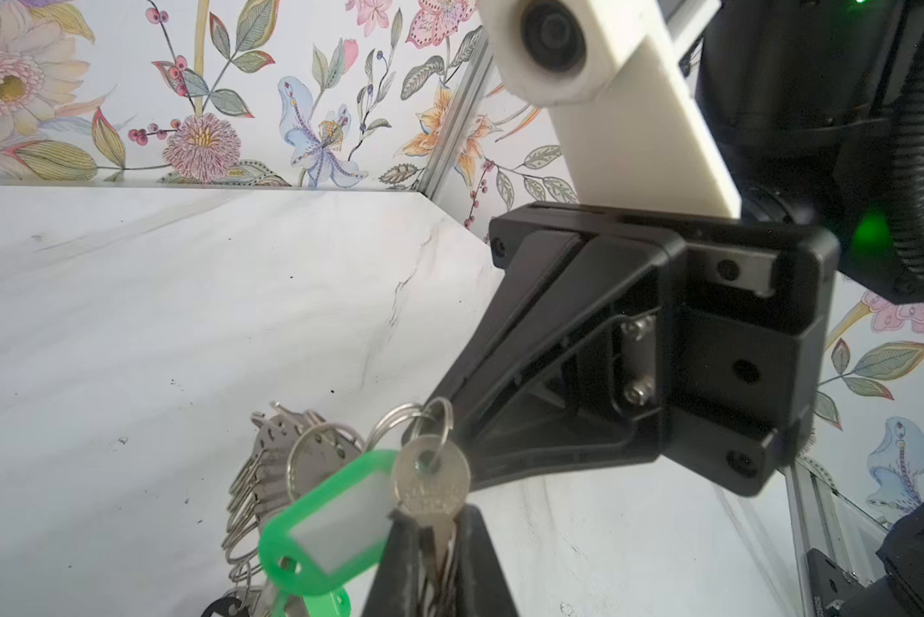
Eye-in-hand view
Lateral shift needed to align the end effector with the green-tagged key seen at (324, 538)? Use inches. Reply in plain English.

Relative to the jaws, the side-to-side position of the green-tagged key seen at (324, 538) is 1.0 in left.

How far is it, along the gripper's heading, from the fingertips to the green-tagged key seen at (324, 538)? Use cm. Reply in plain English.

The approach depth from the fingertips to the green-tagged key seen at (324, 538) is about 0.7 cm.

